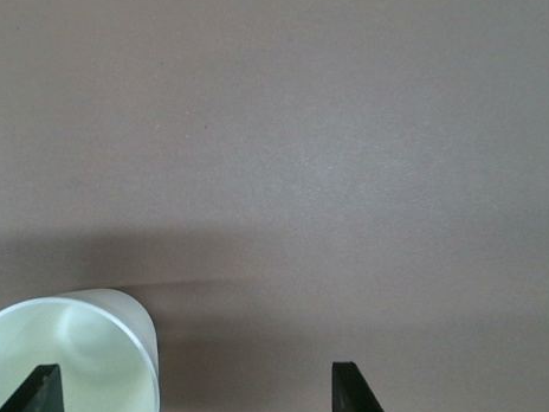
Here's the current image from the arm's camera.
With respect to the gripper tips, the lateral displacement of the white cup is 5.8 cm to the left.
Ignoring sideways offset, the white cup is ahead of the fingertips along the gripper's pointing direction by 7.9 cm.
